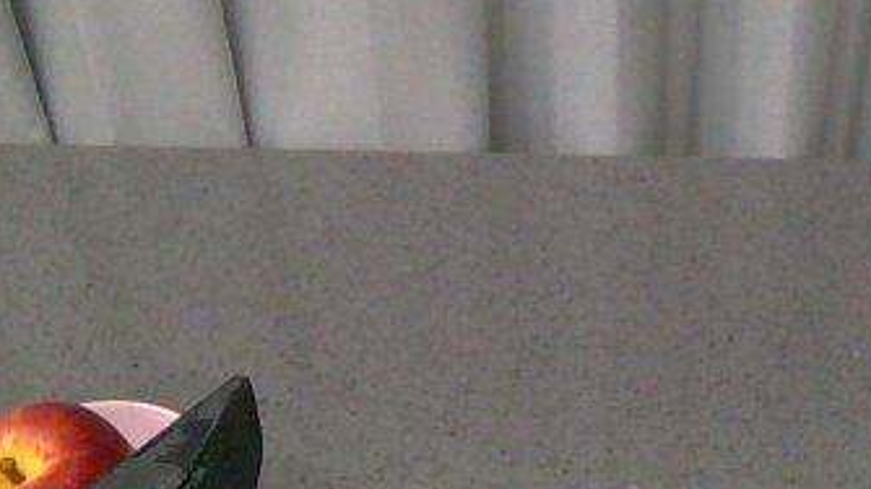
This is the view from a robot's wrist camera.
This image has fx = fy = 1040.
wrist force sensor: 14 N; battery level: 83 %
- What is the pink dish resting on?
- A grey speckled countertop
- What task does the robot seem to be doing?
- It seems to be picking up a piece of fruit from a pink dish or placing it there.
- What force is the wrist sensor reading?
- The wrist force sensor reads 14 N.
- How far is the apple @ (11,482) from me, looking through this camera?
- 355mm
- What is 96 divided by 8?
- 96 divided by 8 is 12.
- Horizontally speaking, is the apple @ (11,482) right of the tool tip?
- no
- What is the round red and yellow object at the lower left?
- An apple, or a similar fruit
